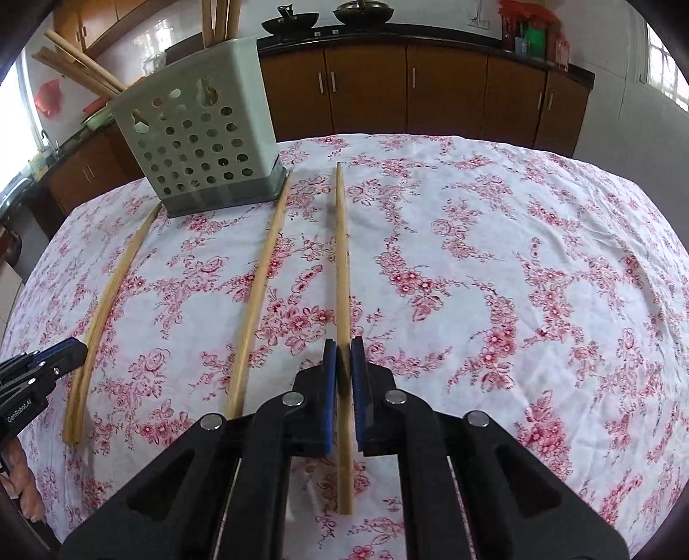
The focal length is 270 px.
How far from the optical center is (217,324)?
14.5cm

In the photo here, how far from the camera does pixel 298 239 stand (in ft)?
0.605

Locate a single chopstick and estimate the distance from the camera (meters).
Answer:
(342, 259), 0.164 meters

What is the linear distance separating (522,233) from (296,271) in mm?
174

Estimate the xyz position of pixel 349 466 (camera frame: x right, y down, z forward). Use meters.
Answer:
(0.002, 0.080, 0.094)

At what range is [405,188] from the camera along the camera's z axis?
21.5cm

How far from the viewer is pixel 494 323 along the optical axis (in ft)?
0.428

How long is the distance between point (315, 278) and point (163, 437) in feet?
0.439

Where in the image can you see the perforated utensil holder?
[207,142]

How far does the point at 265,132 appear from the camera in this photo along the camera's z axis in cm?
18.8

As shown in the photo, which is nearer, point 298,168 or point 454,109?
point 298,168

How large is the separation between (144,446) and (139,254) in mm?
176

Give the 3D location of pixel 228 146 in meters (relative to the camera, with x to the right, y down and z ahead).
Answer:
(-0.090, -0.104, 0.175)

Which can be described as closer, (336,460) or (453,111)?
(336,460)

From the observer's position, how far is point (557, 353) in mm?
111

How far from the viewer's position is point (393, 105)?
1081 millimetres

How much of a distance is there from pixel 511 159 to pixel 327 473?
353 millimetres

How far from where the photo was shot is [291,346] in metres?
0.134

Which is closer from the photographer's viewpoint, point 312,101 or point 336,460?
point 336,460
